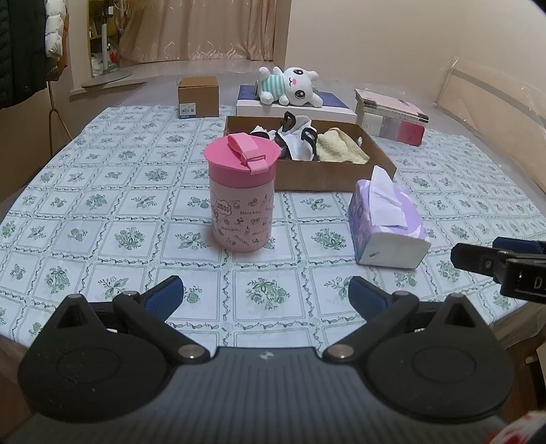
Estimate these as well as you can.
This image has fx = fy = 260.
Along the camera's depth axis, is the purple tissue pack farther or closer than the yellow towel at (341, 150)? closer
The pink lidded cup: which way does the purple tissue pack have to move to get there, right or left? left
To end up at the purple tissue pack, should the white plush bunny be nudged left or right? right
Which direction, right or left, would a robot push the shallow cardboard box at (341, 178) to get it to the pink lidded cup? left
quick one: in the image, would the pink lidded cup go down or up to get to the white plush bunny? up
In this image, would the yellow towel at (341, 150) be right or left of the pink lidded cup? right
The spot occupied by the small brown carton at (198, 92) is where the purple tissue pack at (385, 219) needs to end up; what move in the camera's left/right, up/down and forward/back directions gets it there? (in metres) left: 0.361, up: 0.368, forward: 0.352
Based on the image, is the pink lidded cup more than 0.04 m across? Yes
